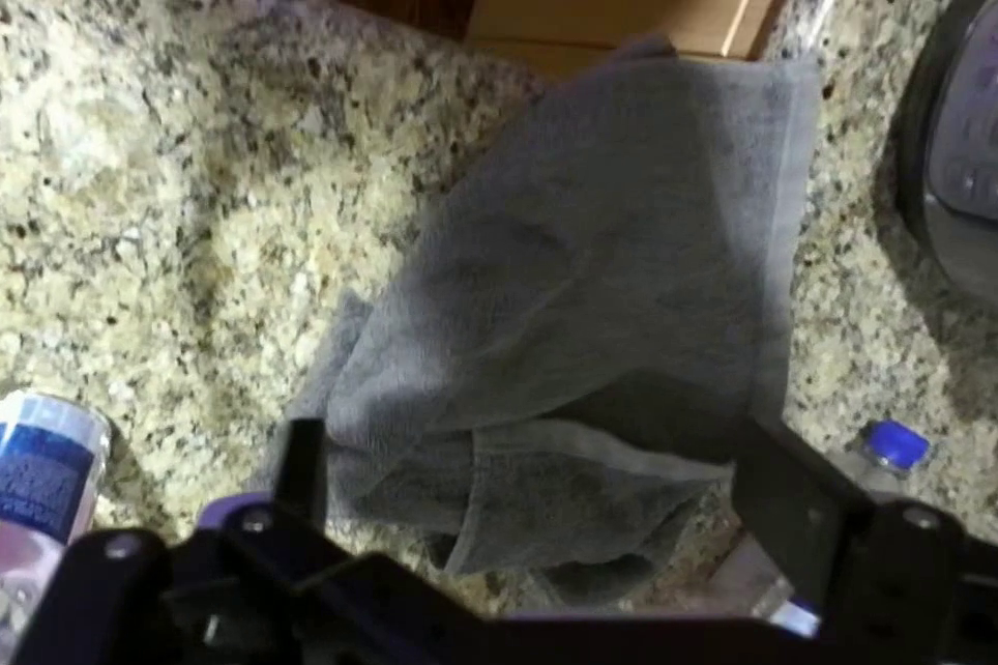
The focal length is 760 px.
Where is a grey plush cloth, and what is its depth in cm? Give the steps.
Position in the image: (538, 384)
Opposite edges: (426, 532), (784, 63)
Apparent span = √((784 − 426)² + (532 − 63)²) = 590 px
Physical span ≈ 31.9 cm
Depth = focal length × physical span / apparent span = 760 × 31.9 / 590 = 41.1 cm
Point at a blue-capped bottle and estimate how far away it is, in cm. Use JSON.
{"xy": [9, 511], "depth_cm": 30.4}
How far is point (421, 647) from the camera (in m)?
0.08
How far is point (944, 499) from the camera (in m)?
0.57
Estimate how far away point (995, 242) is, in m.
0.38
